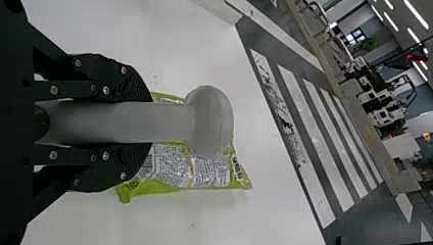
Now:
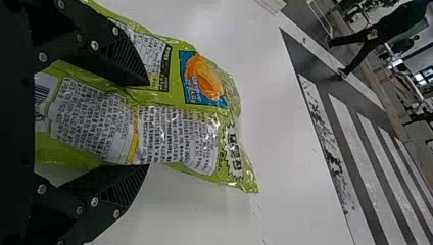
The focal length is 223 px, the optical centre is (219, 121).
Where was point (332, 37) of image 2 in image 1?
[276, 6]
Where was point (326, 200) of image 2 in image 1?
[285, 168]
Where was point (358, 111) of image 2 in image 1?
[303, 77]
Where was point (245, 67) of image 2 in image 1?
[224, 86]
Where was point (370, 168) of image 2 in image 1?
[315, 126]
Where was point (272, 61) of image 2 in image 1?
[239, 73]
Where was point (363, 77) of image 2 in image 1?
[305, 43]
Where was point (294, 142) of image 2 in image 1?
[262, 133]
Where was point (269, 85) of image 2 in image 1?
[241, 94]
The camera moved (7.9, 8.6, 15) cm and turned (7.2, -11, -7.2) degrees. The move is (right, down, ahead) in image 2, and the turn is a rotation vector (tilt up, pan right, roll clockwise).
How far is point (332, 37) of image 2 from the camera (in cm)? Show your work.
Same point in image 1: (276, 6)
Lens distortion: small
Without the rotation = (276, 6) rotated by (-7.2, 11, 7.2) degrees = (333, 43)
Parallax in y = 43 - 37 = 6 px, too small to triangulate
Estimated depth ~ 538.0 cm
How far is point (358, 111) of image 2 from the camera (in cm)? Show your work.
Same point in image 1: (303, 77)
Lens distortion: small
Without the rotation = (303, 77) rotated by (-7.2, 11, 7.2) degrees = (358, 117)
Parallax in y = 117 - 111 = 6 px, too small to triangulate
Estimated depth ~ 380.6 cm
